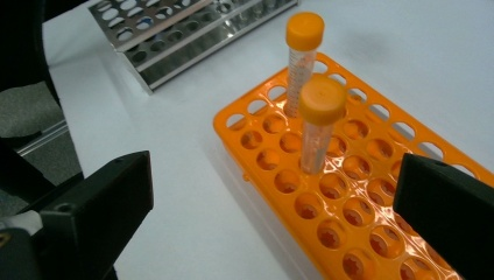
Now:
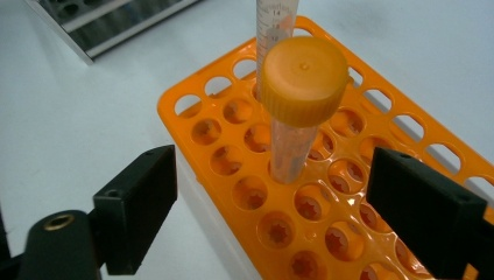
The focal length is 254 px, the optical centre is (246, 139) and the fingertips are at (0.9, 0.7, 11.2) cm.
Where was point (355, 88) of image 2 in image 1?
[362, 103]
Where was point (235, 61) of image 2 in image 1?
[269, 87]
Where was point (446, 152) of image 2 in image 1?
[433, 147]
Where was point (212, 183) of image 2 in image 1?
[259, 176]
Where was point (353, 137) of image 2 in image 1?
[361, 139]
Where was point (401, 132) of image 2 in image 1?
[398, 134]
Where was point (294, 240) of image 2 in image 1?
[320, 213]
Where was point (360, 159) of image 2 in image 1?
[366, 154]
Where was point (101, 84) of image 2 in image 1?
[160, 109]
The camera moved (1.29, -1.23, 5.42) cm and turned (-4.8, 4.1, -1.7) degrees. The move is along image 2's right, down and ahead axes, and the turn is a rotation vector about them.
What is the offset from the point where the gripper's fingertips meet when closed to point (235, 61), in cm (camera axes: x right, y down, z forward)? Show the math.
Same point in image 1: (269, 87)
Lens distortion: small
Without the rotation = (269, 87) rotated by (4.8, -4.1, 1.7) degrees = (253, 65)
Shift in x = 253 - 235 = 18 px
Pixels from centre = 253 - 246 = 7 px
Depth = (focal length * move right - pixels from centre * move ahead) / shift = (254 * 1.29 - 7 * 5.42) / 18 = (327.66 - 37.94) / 18 = 289.72 / 18 = 16.1 cm
Right of the camera = (x - centre x) * depth / focal length = (235 - 246) * 16.1 / 254 = -0.7 cm
Down from the camera = (y - centre y) * depth / focal length = (61 - 139) * 16.1 / 254 = -4.9 cm
Offset = (right, down, depth) - fingertips = (-0.7, -4.9, 16.1) - (0.9, 0.7, 11.2) = (-1.6, -5.6, 4.9) cm
Between the fingers? no
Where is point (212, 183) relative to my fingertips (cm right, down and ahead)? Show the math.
Same point in image 1: (259, 176)
Lens distortion: small
Without the rotation = (259, 176) rotated by (4.8, -4.1, 1.7) degrees = (240, 155)
Shift in x = 240 - 212 = 28 px
Pixels from centre = 240 - 246 = -6 px
Depth = (focal length * move right - pixels from centre * move ahead) / shift = (254 * 1.29 - (-6) * 5.42) / 28 = (327.66 - (-32.52)) / 28 = 360.18 / 28 = 12.9 cm
Right of the camera = (x - centre x) * depth / focal length = (212 - 246) * 12.9 / 254 = -1.7 cm
Down from the camera = (y - centre y) * depth / focal length = (183 - 139) * 12.9 / 254 = 2.2 cm
Offset = (right, down, depth) - fingertips = (-1.7, 2.2, 12.9) - (0.9, 0.7, 11.2) = (-2.6, 1.5, 1.7) cm
Between the fingers? no
